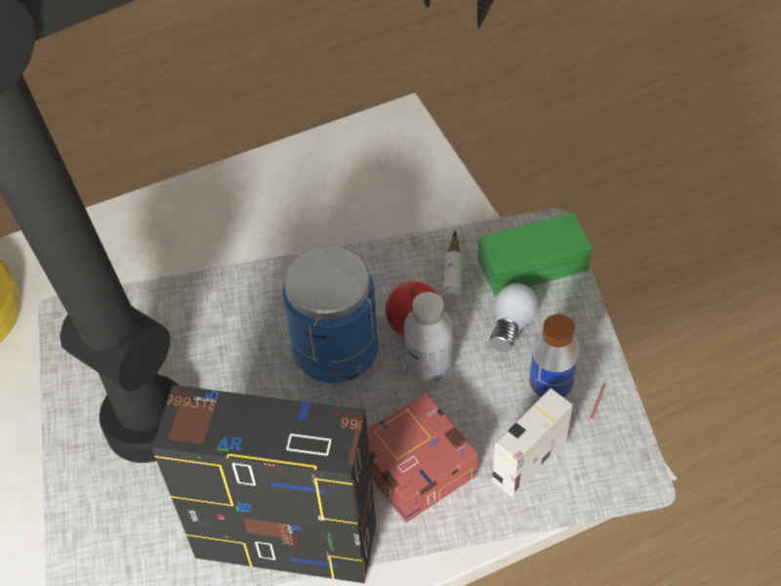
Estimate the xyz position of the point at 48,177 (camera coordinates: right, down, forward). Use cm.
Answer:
(-24.7, -8.3, 86.0)

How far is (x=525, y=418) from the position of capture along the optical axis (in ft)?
3.64

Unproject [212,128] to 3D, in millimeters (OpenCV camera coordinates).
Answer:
(-344, -317, 2301)

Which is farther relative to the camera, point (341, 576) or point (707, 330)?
point (707, 330)

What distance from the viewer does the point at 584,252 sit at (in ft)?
4.17

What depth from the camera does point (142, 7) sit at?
8.265 ft

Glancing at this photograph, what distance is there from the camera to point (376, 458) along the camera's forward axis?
44.17 inches

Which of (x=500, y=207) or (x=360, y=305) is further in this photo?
(x=500, y=207)

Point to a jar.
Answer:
(331,313)

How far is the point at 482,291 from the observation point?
4.237ft

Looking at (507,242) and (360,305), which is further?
(507,242)

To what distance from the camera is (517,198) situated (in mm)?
2170

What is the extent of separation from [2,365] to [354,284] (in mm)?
399

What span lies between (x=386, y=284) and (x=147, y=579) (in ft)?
1.32

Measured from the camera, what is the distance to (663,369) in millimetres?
1943

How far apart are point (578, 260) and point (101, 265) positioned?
539mm

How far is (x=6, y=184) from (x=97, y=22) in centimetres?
174.6

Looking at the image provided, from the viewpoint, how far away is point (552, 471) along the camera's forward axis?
3.806 ft

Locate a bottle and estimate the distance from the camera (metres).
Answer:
[554, 357], 1.137 metres
